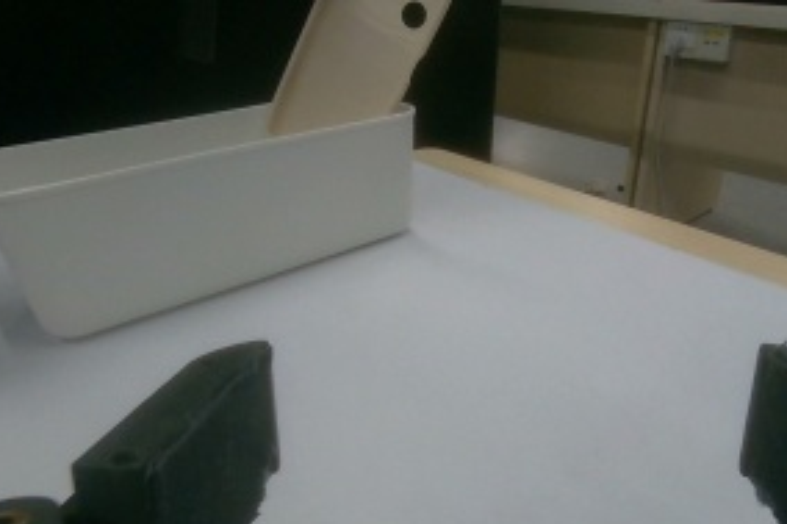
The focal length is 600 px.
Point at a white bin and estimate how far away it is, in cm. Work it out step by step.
Pixel: (200, 231)
Opposite edges: (0, 249), (410, 180)
Apparent size = sqrt((410 - 0)**2 + (249 - 180)**2) = 416 px
Real size ~ 25.3 cm
Distance = focal length * real size / apparent size = 600 * 25.3 / 416 = 36.5 cm
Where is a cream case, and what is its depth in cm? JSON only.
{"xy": [353, 65], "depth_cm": 42.9}
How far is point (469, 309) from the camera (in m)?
0.381
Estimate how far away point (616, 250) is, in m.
0.449
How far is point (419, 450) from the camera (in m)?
0.278
